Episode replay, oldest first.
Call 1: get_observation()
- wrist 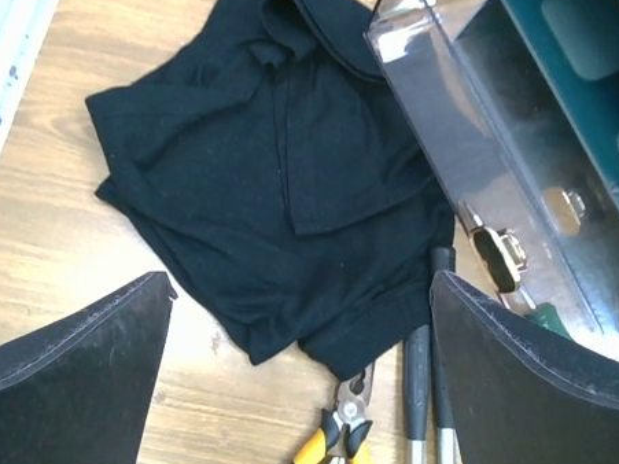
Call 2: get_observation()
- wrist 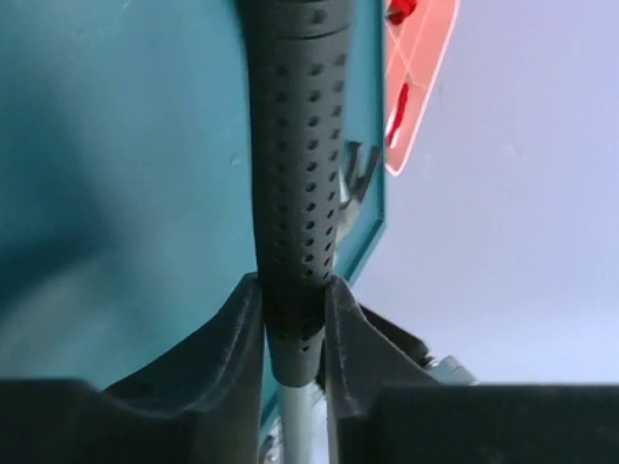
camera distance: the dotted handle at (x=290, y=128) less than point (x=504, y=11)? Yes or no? Yes.
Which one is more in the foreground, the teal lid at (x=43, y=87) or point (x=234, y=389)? The nearer to the camera, of the teal lid at (x=43, y=87) and point (x=234, y=389), is point (x=234, y=389).
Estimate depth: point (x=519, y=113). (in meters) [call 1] Point (x=519, y=113) lies at roughly 0.397 m from the camera.
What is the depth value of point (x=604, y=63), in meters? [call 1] Point (x=604, y=63) has a depth from the camera of 0.368 m.
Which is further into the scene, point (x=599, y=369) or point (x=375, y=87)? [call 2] Ranking point (x=599, y=369) and point (x=375, y=87) by depth, the farther comes out as point (x=599, y=369).
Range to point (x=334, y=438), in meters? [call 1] The range from the camera to point (x=334, y=438) is 0.354 m.
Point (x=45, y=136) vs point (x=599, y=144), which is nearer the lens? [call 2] Of the two, point (x=45, y=136) and point (x=599, y=144), the one nearest the camera is point (x=45, y=136).
